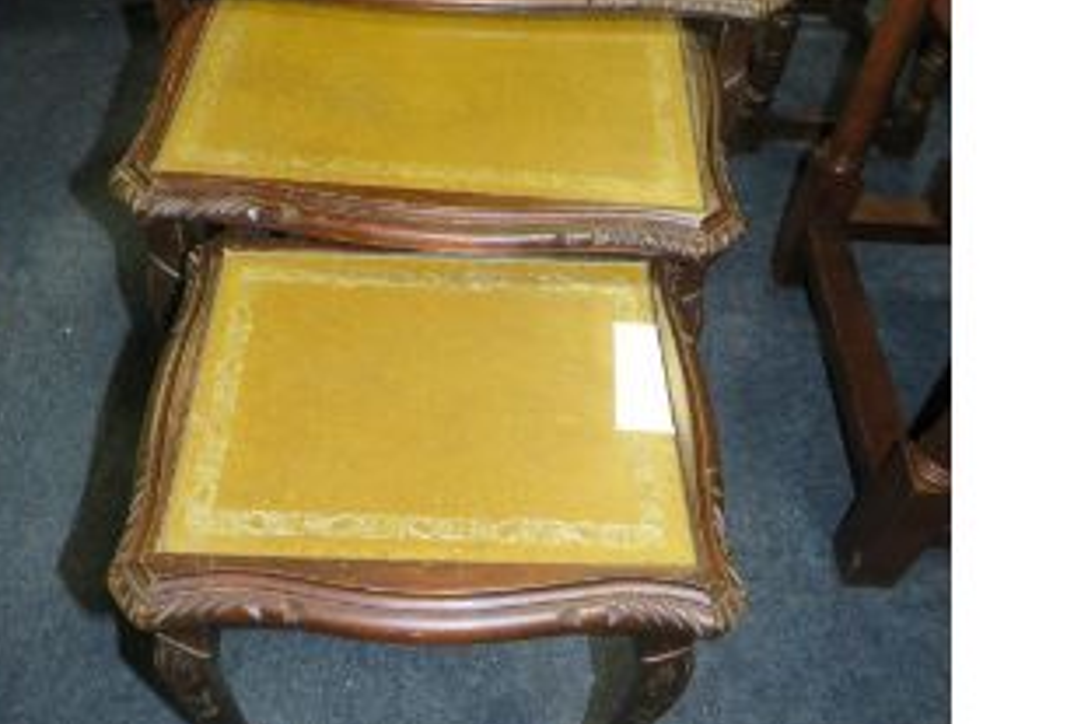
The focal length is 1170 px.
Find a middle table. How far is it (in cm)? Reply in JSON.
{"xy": [435, 131], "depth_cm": 83.1}
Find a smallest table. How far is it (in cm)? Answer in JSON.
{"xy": [428, 473], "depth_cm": 67.3}
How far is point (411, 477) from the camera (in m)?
0.671
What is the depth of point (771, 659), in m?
0.951
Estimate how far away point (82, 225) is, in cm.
126.8
